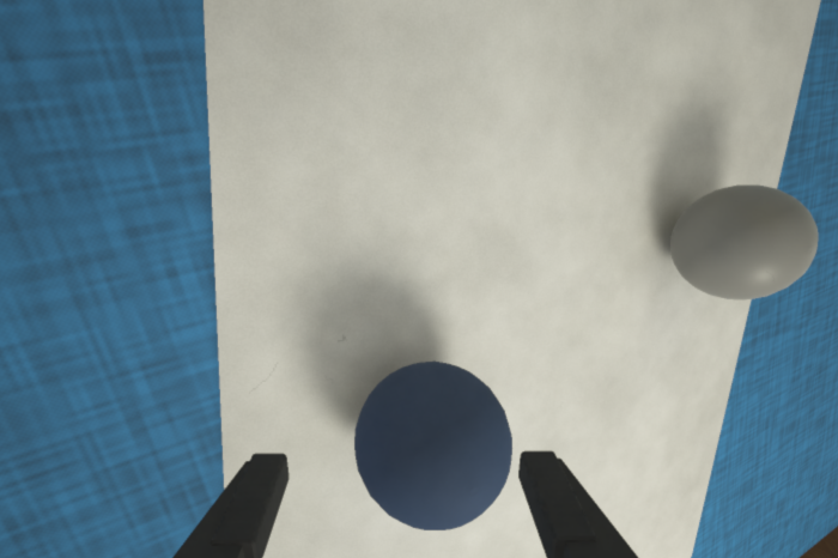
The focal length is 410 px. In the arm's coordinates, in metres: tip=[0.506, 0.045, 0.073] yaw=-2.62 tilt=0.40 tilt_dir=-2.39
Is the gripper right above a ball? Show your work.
Ball: at (433, 446)
Spot straight below the gripper: (329, 349)
Error right in the image ≈ 0.023 m
Error up in the image ≈ -0.018 m
Image right, in the arm's axes = (cos(yaw), sin(yaw)) = (cos(-2.62), sin(-2.62)) = (-0.867, -0.498)
Image up, in the arm's axes = (-sin(yaw), cos(yaw)) = (0.498, -0.867)
Move = error right × image right + error up × image up = 0.023 × (-0.867, -0.498) + (-0.018) × (0.498, -0.867) = (-0.029, 0.004) m
New position = tip + move = (0.506, 0.045) + (-0.029, 0.004) = (0.477, 0.049) m
Length of the move = √((-0.029)² + 0.004²) = 0.029 m
Lined up (within 0.02 m)? 0.029 ≥ 0.02, so no
